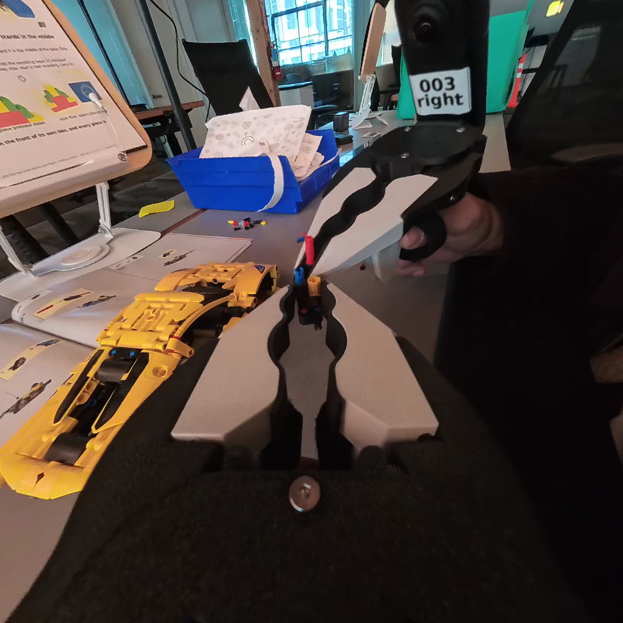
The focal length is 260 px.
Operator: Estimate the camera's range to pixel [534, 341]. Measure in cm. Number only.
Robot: 20.2
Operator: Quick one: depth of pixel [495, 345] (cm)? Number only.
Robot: 20.3
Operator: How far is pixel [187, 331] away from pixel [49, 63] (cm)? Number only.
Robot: 43.4
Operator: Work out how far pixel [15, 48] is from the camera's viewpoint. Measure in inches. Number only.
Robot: 12.7
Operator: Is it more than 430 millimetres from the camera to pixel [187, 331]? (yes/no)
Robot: No
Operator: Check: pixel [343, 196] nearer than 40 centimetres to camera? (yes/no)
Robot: Yes
